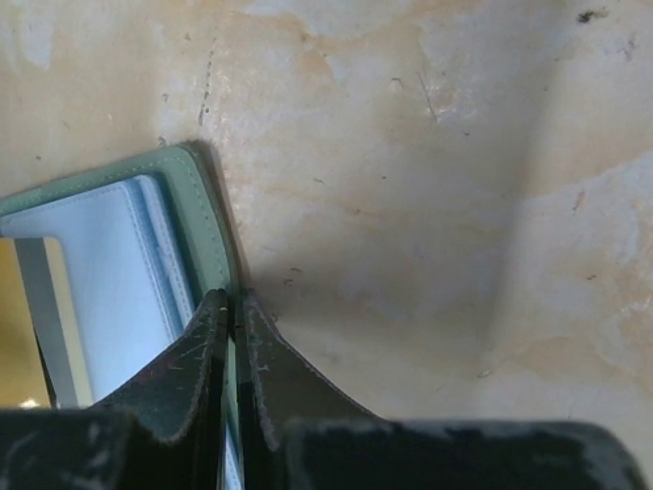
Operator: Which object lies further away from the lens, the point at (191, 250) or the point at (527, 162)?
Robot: point at (191, 250)
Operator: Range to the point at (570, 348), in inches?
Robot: 5.0
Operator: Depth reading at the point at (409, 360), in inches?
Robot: 5.5
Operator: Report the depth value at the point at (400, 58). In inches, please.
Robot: 4.8
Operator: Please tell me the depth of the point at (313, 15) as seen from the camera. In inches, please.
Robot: 4.9
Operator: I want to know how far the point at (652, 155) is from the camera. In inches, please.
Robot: 4.4
